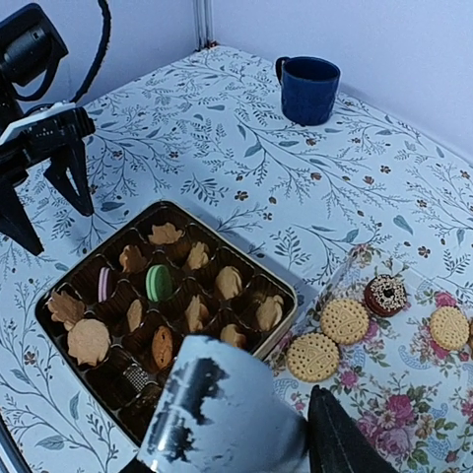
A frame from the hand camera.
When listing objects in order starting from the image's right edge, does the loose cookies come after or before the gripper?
before
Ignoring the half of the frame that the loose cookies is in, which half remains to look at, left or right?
left
